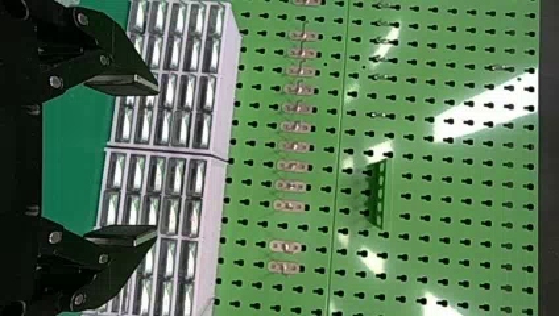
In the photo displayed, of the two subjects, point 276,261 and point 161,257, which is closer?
point 161,257

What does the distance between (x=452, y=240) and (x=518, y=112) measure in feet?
1.21

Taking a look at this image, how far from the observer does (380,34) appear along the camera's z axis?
74.7cm

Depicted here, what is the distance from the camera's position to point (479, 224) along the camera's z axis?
2.270 ft

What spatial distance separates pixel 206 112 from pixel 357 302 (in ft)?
1.85

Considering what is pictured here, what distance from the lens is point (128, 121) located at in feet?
1.93

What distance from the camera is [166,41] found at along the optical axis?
1.972ft

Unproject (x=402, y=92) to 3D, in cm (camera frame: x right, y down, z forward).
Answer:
(31.4, -17.5, 73.0)

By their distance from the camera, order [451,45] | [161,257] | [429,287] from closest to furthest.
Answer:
[161,257]
[429,287]
[451,45]

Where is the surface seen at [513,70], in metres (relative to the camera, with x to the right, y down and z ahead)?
(0.605, -0.235, 0.732)

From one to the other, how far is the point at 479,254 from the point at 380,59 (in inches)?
21.48

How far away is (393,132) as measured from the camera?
721 millimetres

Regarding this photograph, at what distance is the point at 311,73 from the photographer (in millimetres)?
743

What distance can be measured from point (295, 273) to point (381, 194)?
0.28 m

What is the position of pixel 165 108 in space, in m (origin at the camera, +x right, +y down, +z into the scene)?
(-0.238, -0.108, 0.587)

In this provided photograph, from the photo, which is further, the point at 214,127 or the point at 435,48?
the point at 435,48

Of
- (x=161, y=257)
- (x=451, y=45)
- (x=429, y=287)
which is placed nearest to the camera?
(x=161, y=257)

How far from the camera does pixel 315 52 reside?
74.8 centimetres

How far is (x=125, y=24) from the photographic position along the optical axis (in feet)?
2.00

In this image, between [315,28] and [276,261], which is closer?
[276,261]

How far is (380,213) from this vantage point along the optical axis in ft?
2.13

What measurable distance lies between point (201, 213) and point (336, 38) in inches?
22.39

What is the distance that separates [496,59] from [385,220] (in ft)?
1.72
